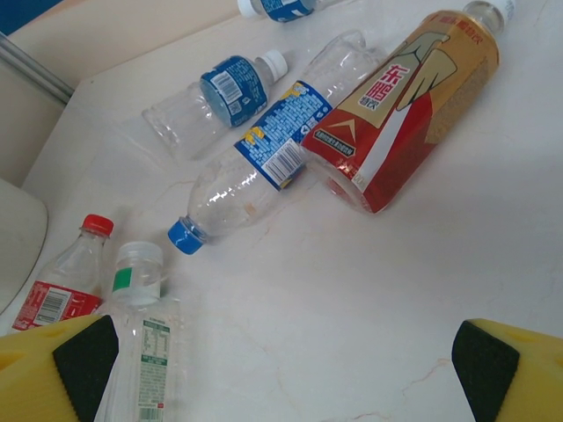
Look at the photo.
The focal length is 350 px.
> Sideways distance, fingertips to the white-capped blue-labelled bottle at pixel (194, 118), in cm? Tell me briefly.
My estimate is 8.9 cm left.
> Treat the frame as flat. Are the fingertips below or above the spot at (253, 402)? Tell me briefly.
In the frame, the fingertips are above the spot at (253, 402).
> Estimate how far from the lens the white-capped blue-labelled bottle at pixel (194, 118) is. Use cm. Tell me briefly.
Roughly 34.3 cm from the viewpoint.
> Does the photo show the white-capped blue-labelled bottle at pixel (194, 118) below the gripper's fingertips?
No.
